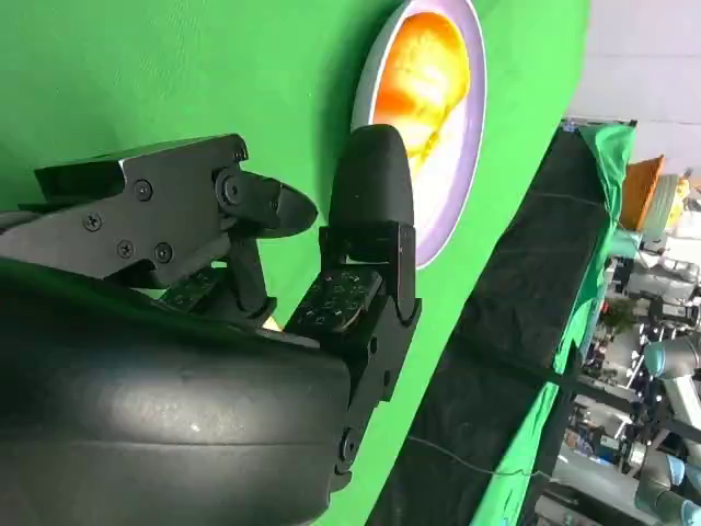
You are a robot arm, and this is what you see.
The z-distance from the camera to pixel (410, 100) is 295 millimeters.
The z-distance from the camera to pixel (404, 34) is 278 millimeters.
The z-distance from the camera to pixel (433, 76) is 301 millimeters.
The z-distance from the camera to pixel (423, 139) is 319 millimeters.
